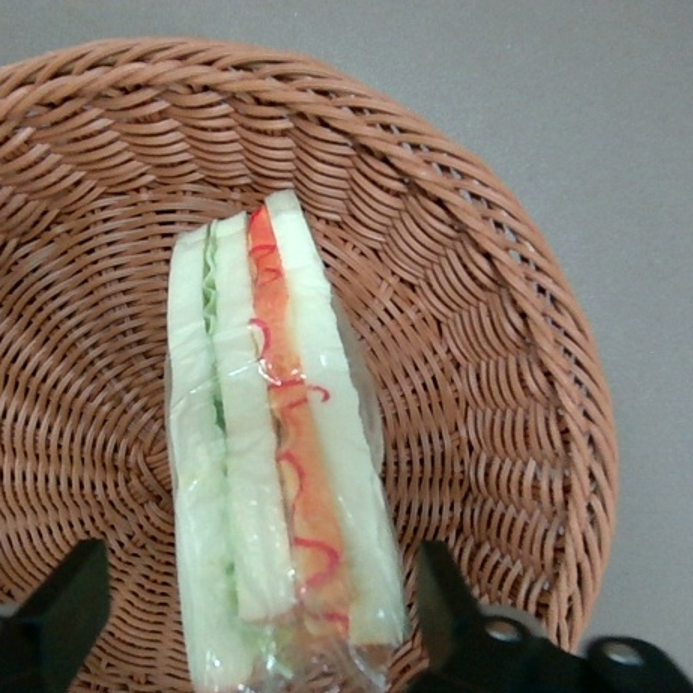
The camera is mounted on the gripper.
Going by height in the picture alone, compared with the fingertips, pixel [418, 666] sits lower.
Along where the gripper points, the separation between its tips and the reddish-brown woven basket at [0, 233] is 7.1 cm.
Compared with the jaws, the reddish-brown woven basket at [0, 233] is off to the left.
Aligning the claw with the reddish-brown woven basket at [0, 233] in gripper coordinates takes 10.4 cm to the left and 9.3 cm up.
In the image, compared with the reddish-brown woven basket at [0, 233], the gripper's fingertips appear lower.
